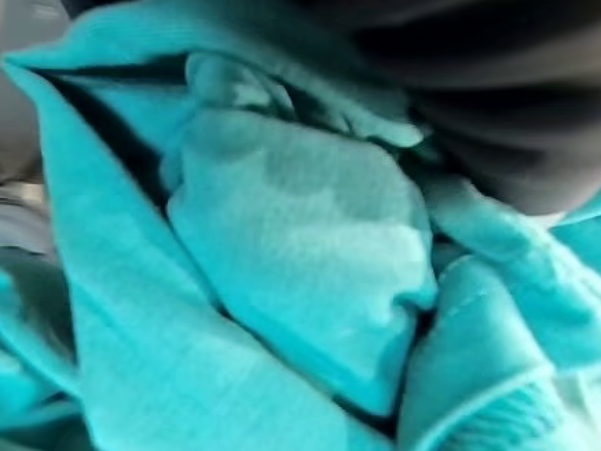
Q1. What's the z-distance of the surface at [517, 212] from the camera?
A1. 7.8 cm

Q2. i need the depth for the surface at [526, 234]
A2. 8.1 cm

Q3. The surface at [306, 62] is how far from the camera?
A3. 7.8 cm

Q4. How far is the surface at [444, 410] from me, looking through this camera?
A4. 8.0 cm

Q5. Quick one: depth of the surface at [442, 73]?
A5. 6.4 cm

